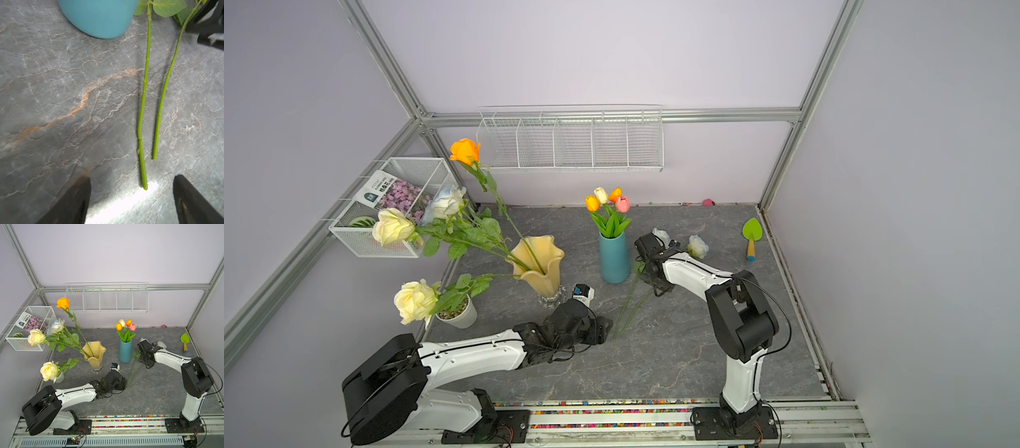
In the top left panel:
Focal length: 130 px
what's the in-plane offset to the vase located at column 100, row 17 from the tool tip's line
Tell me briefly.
Just 1.3 in left and 4.4 in up.
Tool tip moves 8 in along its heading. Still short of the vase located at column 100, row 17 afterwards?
no
